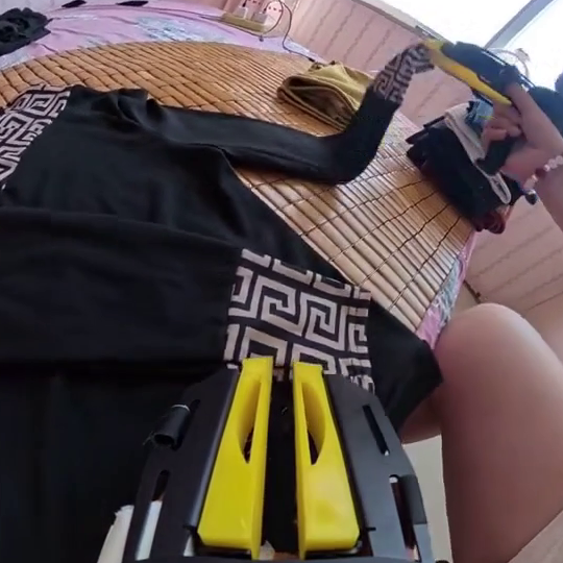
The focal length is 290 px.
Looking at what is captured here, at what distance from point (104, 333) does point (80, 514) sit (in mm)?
110

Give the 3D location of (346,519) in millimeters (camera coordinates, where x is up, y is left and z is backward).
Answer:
(-54, -16, -52)

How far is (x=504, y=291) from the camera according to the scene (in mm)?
1454

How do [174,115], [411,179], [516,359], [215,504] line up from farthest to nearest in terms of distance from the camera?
1. [411,179]
2. [174,115]
3. [516,359]
4. [215,504]

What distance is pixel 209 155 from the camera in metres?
0.298

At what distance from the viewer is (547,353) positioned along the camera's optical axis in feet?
0.818

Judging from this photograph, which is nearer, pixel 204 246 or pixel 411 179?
pixel 204 246

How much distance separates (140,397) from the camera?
15.3cm

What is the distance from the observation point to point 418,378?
0.235 metres

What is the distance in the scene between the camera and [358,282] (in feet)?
0.999

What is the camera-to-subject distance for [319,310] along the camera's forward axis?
0.242 metres

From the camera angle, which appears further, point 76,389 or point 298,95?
point 298,95

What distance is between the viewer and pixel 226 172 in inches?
11.70

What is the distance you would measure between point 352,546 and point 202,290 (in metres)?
0.186

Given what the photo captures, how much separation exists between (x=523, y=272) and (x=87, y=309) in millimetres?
1877

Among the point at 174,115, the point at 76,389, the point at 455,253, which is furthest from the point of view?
the point at 455,253

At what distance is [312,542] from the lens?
47 millimetres

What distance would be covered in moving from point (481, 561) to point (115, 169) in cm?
51.7

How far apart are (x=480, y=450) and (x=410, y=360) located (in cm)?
13.9

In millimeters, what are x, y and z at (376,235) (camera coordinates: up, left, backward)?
(64, -122, -375)

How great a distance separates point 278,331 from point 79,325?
13.7cm

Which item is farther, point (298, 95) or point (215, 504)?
point (298, 95)

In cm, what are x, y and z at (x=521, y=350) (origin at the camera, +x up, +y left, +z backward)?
(-6.2, -27.8, -26.5)
